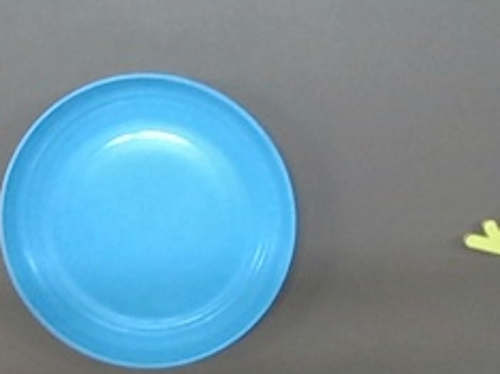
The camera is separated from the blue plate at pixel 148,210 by 56.6 centimeters.
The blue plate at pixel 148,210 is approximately 19.6 centimeters in width.
